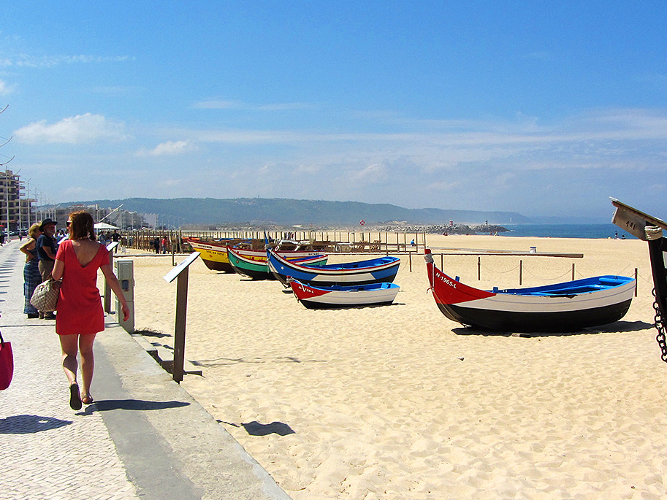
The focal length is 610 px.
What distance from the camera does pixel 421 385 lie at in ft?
25.0

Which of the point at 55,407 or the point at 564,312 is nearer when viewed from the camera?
the point at 55,407

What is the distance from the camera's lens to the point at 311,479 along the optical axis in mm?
4417

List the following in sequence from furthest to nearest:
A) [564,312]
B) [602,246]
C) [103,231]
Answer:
[103,231], [602,246], [564,312]

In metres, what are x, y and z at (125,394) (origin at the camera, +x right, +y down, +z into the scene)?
(-1.84, 1.29, 5.68)

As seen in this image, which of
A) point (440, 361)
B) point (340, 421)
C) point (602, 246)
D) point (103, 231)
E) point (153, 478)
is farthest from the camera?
point (103, 231)

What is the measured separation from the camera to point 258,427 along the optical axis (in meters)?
5.75

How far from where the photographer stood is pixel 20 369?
6953mm

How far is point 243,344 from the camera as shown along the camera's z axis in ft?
35.3

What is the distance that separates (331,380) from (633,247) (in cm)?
4806

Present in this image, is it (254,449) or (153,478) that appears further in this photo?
(254,449)

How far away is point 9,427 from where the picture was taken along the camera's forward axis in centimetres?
491

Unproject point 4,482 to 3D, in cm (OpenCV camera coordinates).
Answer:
(-191, 137, 381)

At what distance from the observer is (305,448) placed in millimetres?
5102

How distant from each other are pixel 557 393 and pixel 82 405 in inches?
205

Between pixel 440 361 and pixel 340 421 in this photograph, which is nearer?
pixel 340 421

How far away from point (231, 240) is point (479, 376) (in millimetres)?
26889

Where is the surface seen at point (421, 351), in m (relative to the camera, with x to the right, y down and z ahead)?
(1.46, 1.68, 9.99)

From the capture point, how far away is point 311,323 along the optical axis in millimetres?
13260

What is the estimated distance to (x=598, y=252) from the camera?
41132 mm

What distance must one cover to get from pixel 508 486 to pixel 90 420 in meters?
3.25

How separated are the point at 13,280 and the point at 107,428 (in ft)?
53.8

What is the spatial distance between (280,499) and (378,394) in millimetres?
3879
